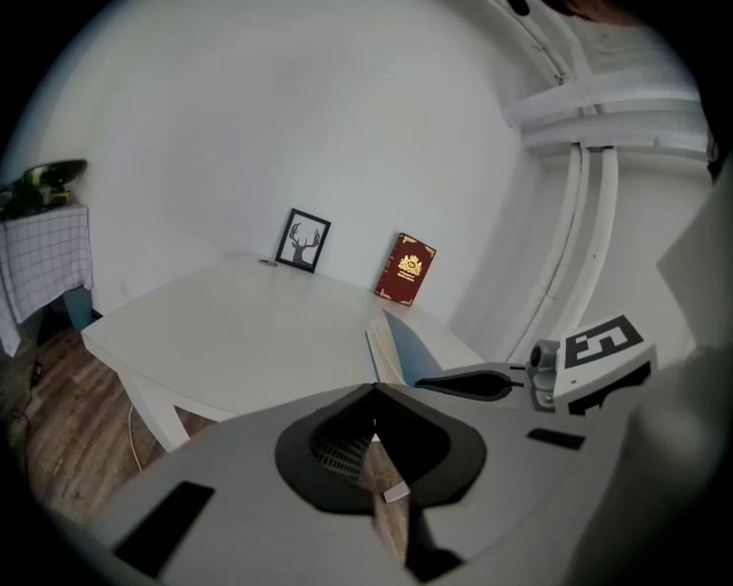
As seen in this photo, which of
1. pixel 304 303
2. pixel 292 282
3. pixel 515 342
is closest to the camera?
pixel 304 303

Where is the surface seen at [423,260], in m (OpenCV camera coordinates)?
(0.229, -0.143, 0.697)

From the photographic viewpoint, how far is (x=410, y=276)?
0.708 m

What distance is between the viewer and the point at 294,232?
585 millimetres

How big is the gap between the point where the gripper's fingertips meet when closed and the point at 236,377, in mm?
155

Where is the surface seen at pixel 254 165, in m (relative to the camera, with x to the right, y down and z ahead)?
(-0.407, -0.464, 0.467)

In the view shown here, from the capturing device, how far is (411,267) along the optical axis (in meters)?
0.697

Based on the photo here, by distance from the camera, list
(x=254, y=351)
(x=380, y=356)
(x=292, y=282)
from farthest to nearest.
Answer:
1. (x=292, y=282)
2. (x=380, y=356)
3. (x=254, y=351)

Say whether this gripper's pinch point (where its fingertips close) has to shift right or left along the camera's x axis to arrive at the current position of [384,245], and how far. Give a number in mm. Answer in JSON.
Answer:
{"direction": "right", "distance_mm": 56}

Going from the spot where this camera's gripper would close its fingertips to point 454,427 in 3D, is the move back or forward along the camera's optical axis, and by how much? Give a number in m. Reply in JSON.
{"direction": "back", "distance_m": 0.056}

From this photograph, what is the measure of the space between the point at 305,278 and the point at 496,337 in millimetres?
1098

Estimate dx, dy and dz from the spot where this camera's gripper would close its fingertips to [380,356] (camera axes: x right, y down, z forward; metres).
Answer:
(0.013, 0.055, 0.179)

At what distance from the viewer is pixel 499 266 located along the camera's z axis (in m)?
0.862

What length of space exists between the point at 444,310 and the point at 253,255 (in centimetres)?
90.6

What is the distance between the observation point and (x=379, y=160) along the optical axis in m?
0.563

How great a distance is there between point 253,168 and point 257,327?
60.7 centimetres

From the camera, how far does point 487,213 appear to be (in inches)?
29.00

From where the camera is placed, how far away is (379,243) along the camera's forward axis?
2.226 ft

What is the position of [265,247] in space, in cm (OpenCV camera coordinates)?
(-38.8, -17.6, 58.1)

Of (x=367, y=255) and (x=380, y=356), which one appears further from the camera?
(x=367, y=255)

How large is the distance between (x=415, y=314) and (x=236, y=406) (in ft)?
2.048

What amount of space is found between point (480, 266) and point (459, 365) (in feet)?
2.249

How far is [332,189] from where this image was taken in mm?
569

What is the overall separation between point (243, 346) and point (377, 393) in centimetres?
18.9

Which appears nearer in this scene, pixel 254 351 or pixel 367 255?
pixel 254 351

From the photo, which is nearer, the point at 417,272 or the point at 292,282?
the point at 292,282

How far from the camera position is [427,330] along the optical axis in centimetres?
53.7
